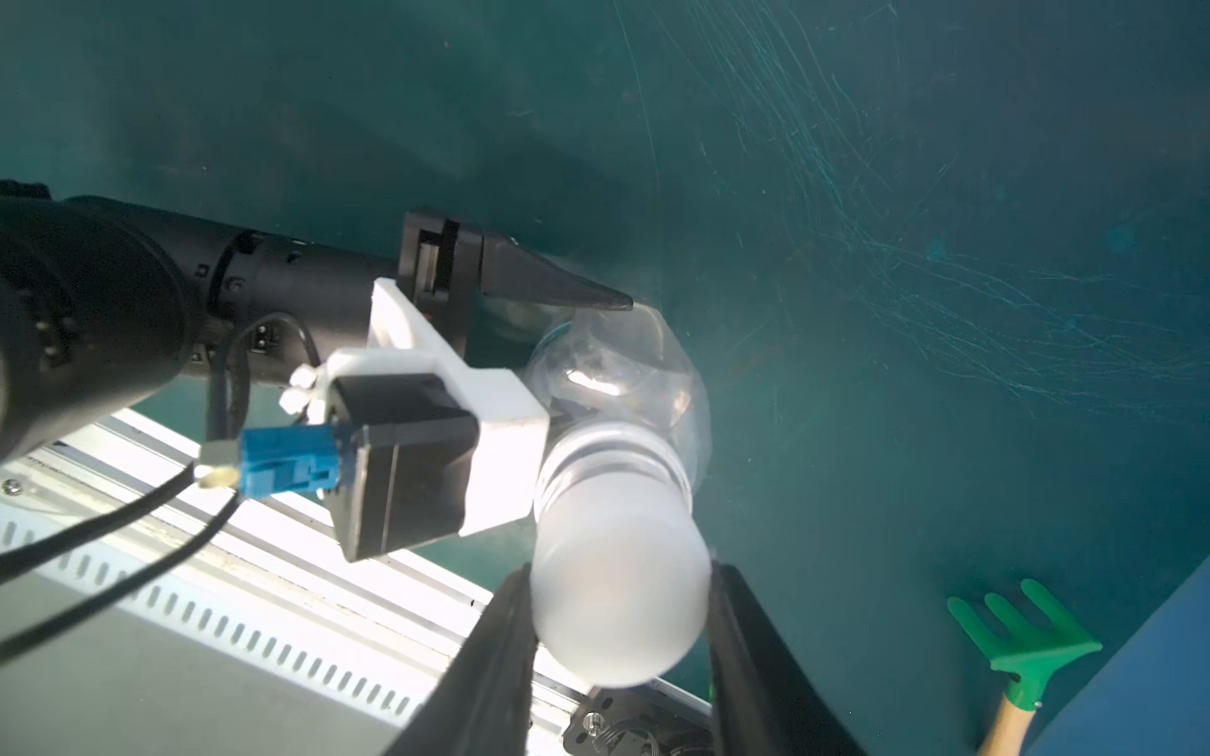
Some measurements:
The physical width of the white cap at x=619, y=578 comes out to 0.037 m.
The white cap at x=619, y=578 appears at a camera distance of 0.087 m.
